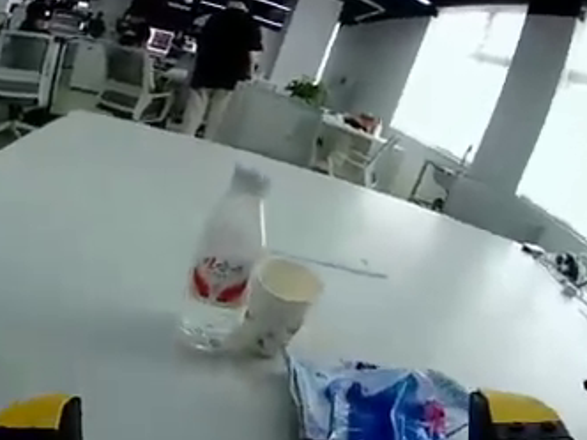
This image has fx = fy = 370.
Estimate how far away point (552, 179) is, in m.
2.200
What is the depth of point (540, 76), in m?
2.309
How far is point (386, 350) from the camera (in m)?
0.435
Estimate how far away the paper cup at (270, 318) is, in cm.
36.6
